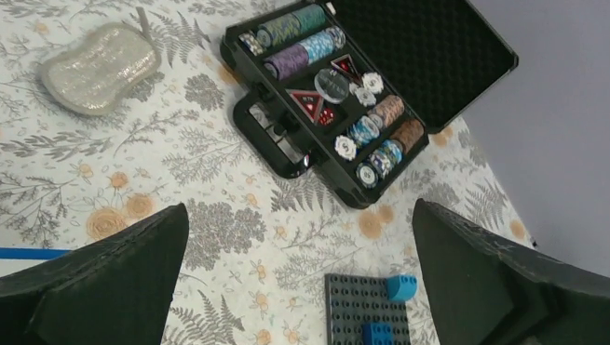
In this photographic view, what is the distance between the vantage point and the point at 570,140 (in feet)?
2.565

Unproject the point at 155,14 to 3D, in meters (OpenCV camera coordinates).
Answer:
(-0.223, -0.237, 0.590)

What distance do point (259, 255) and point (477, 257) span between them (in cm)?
44.0

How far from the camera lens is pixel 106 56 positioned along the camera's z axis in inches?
19.83

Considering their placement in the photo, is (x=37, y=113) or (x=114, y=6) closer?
(x=37, y=113)

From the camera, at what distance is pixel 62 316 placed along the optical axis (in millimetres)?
75

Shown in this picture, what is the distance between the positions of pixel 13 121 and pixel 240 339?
1.162 feet

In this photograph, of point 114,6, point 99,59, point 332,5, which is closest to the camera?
point 99,59

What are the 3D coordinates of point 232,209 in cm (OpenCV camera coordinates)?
(-9.4, 4.8, 52.3)

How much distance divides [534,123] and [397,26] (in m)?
0.369

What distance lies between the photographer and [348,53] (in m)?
0.685

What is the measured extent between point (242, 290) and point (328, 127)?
260 mm

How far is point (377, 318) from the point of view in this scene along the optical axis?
55.0 centimetres

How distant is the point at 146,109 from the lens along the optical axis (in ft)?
1.714

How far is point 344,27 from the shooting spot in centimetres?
70.8

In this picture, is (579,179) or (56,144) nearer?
(56,144)

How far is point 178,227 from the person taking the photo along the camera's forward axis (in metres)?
0.140

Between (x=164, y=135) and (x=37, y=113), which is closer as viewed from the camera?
(x=37, y=113)

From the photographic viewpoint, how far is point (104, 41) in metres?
0.513

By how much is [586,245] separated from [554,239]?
58mm

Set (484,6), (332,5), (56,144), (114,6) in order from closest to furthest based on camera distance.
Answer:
(56,144)
(114,6)
(332,5)
(484,6)

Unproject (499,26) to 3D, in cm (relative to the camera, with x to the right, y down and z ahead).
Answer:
(41.3, -31.0, 83.3)

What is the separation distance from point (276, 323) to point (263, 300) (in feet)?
0.101
